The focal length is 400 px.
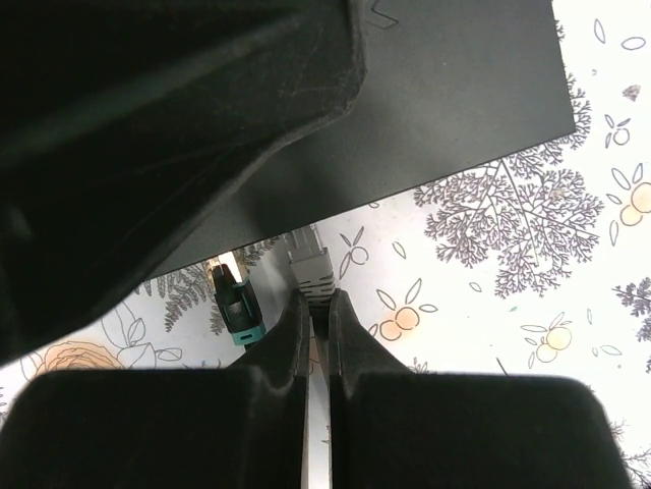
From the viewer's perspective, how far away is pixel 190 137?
5.5cm

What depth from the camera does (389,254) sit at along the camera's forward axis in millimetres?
148

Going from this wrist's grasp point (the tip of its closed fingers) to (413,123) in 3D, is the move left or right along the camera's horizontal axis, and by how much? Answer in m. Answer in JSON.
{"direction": "right", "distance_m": 0.026}

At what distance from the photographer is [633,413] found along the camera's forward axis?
0.163 meters

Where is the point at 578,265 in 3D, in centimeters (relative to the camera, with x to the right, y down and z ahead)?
(9.5, 0.6, 14.9)

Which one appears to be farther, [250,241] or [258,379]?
[250,241]

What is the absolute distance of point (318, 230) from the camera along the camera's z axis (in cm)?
14.7

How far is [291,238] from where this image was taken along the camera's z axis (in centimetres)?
13.8

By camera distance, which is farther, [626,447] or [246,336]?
[246,336]

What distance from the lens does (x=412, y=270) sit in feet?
0.492

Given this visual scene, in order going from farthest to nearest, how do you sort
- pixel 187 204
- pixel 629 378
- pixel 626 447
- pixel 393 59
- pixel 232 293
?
pixel 629 378, pixel 232 293, pixel 393 59, pixel 187 204, pixel 626 447

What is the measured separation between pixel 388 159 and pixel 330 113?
41mm

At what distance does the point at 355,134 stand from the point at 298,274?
5.2 centimetres

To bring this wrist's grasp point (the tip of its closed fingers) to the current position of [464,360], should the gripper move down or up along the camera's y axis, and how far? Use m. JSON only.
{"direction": "down", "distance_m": 0.025}

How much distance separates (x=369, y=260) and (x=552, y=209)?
0.225 ft

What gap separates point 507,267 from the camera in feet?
0.489

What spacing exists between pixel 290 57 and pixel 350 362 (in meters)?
0.057

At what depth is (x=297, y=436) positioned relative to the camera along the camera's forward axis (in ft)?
0.242

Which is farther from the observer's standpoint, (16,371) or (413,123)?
(16,371)

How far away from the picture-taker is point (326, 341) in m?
0.150

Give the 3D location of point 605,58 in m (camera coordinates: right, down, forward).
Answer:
(0.093, -0.063, 0.131)

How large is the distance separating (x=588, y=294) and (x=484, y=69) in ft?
0.320

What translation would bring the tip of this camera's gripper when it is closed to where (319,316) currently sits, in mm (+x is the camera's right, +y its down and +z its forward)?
(-1, 5, -4)

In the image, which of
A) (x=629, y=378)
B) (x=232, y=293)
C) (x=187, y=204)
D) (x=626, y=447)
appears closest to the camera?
(x=626, y=447)

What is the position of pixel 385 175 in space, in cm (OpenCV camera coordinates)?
(1.7, -2.1, 11.6)

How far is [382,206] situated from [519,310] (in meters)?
0.067

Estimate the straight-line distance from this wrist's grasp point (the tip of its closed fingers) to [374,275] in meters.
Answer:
0.022
